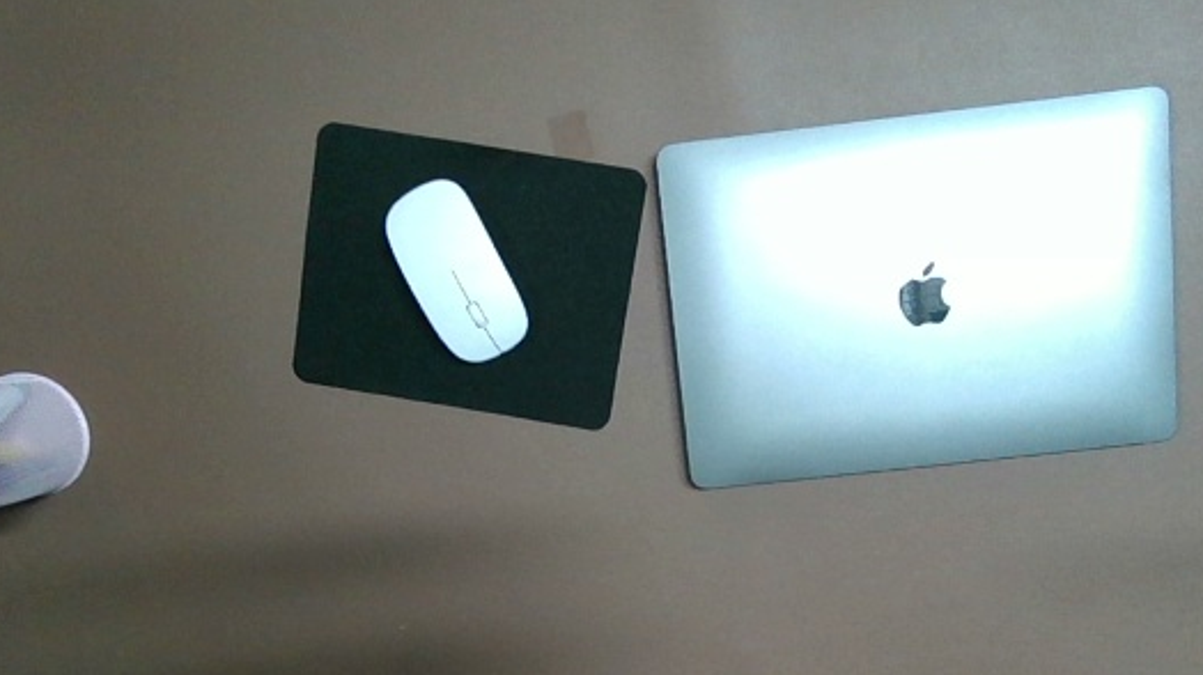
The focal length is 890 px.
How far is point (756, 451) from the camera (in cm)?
55.8
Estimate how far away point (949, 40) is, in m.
0.522
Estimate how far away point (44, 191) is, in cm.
55.8
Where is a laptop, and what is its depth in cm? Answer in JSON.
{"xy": [924, 288], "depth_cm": 53.8}
